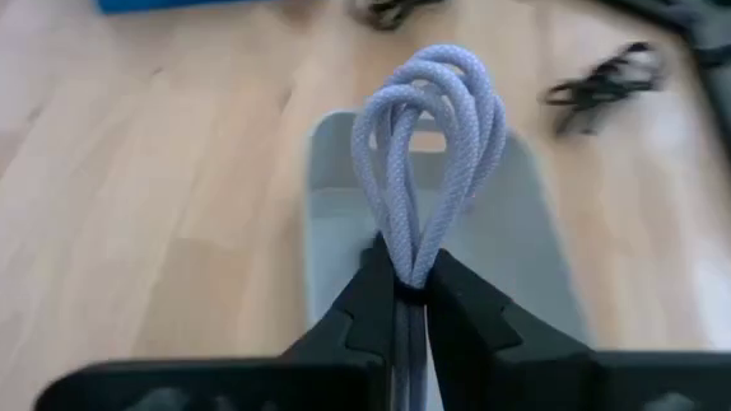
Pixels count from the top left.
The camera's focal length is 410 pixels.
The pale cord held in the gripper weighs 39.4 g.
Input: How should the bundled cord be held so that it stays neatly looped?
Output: Grip it firmly around the gathered part below the loops so they don't come apart.
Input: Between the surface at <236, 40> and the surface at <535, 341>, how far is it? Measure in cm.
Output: 32.1 centimetres
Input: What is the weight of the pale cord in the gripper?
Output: The pale cord weighs 39.4 g.
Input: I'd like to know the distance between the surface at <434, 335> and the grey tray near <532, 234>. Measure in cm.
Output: 17.9 centimetres
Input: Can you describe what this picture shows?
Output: A black gripper holds a looped bundle of pale lavender cord above a light grey tray on a wooden surface, with dark bundled cables blurred in the background.
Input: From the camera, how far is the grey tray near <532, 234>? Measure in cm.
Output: 24.9 centimetres
